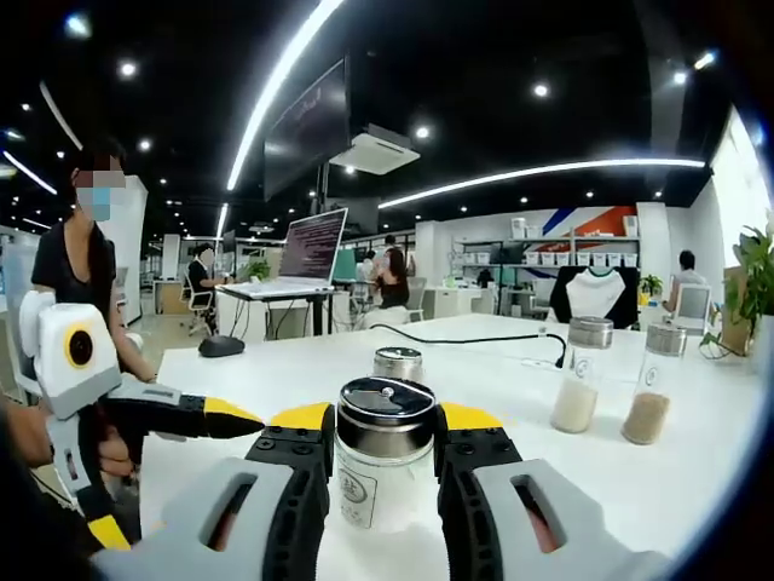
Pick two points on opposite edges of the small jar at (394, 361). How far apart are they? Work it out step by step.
Real size ≈ 4.2 cm
Edges: (373, 358), (421, 366)
Apparent size = sqrt((421 - 373)^2 + (366 - 358)^2) = 49 px
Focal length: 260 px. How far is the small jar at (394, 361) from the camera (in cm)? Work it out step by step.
Distance from the camera = focal length * real size / apparent size = 260 * 4.2 / 49 = 22.3 cm
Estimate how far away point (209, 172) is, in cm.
347.1
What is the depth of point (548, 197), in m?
4.290
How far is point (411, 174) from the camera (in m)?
4.257
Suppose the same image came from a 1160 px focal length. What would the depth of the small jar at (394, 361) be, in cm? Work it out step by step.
Distance from the camera = focal length * real size / apparent size = 1160 * 4.2 / 49 = 99.4 cm
